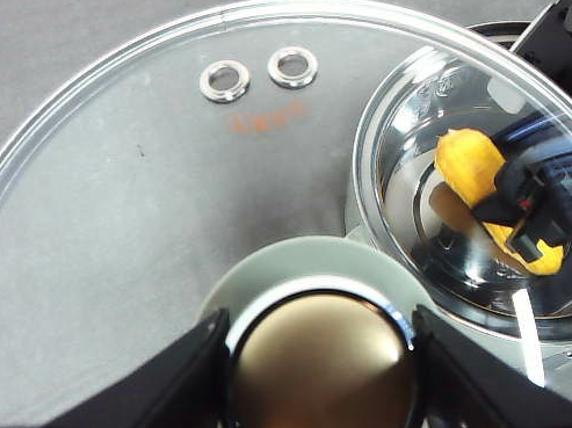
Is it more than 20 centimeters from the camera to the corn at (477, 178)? yes
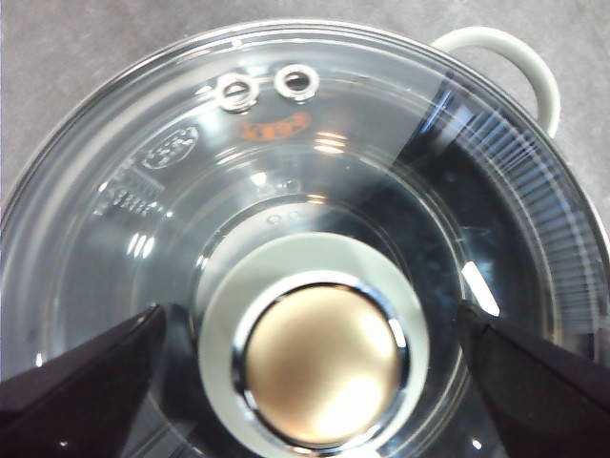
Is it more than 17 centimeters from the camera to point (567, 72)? yes
